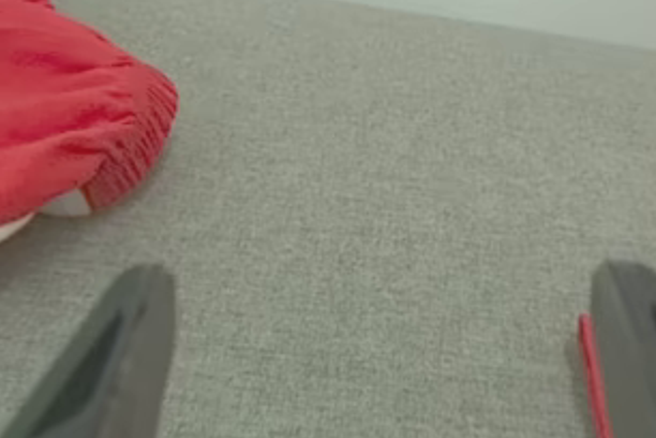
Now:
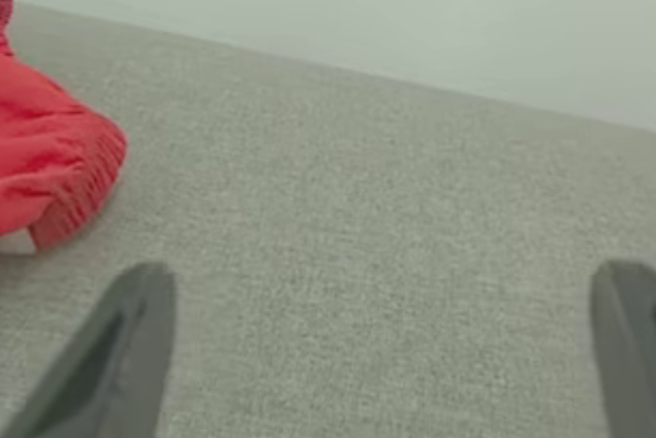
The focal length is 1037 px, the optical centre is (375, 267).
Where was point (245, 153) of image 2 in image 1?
[300, 100]
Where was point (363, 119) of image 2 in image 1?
[420, 59]
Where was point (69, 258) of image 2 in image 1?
[126, 219]
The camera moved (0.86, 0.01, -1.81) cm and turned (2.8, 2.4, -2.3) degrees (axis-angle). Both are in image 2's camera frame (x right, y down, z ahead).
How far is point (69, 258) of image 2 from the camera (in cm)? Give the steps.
Match in image 1: (126, 219)
Lens distortion: small
With the camera's turn undone = (126, 219) rotated by (-2.8, -2.4, 2.3) degrees = (81, 259)
Shift in x = 81 - 69 = 12 px
Pixels from centre = 81 - 375 = -294 px
Depth = (focal length * move right - pixels from centre * move ahead) / shift = (1037 * 0.86 - (-294) * (-1.81)) / 12 = (891.82 - 532.14) / 12 = 359.68 / 12 = 30.0 cm
